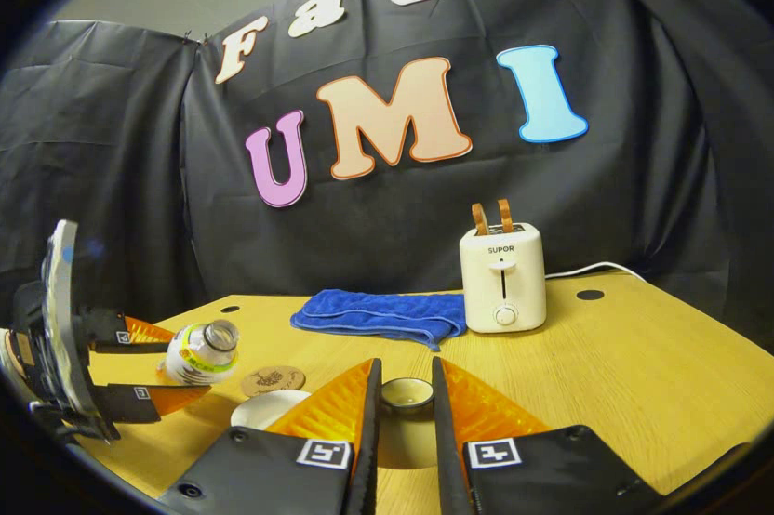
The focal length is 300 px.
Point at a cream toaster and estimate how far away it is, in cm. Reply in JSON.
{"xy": [502, 279], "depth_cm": 40.6}
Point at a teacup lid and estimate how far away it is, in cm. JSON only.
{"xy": [407, 400], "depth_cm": 11.5}
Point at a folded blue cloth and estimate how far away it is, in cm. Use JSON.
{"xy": [380, 312], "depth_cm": 51.7}
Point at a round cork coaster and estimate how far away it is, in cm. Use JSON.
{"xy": [273, 378], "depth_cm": 33.9}
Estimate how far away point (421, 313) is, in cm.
49.9
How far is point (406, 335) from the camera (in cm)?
45.3
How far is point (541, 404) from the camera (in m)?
0.232
